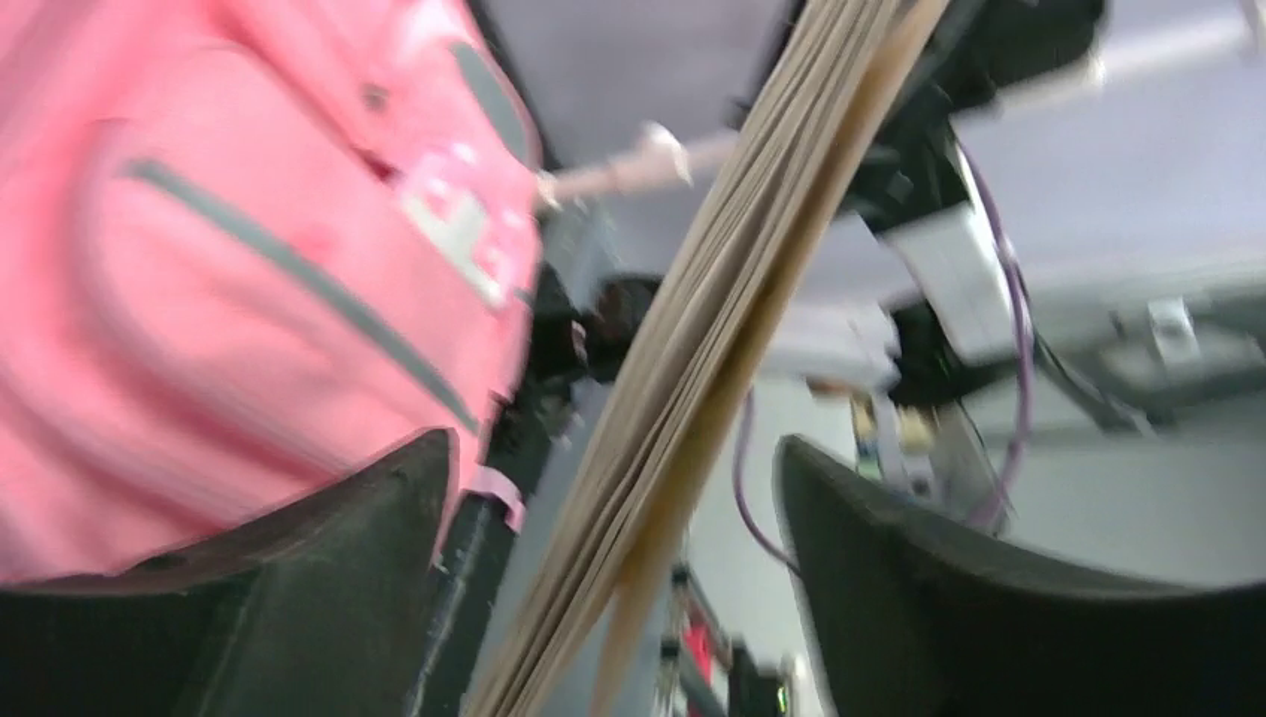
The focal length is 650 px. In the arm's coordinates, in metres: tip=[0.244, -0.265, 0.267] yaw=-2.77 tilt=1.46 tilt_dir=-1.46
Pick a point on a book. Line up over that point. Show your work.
Book: at (717, 344)
Where the gripper would land: (123, 499)
Error right in the image: about -0.028 m (as if seen from straight overhead; perspective puts the point's pixel right of the landing spot)
Error up in the image: about 0.007 m
Image right, in the arm's axes = (cos(yaw), sin(yaw)) = (cos(-2.77), sin(-2.77)) = (-0.932, -0.363)
Image up, in the arm's axes = (-sin(yaw), cos(yaw)) = (0.363, -0.932)
Move = error right * image right + error up * image up = -0.028 * (-0.932, -0.363) + 0.007 * (0.363, -0.932) = (0.029, 0.004) m
Goal = tip + move = (0.244, -0.265) + (0.029, 0.004) = (0.273, -0.261) m
Length of the move = sqrt(0.029^2 + 0.004^2) = 0.029 m
Lined up to begin with (within 0.02 m)? 0.029 >= 0.02, so no
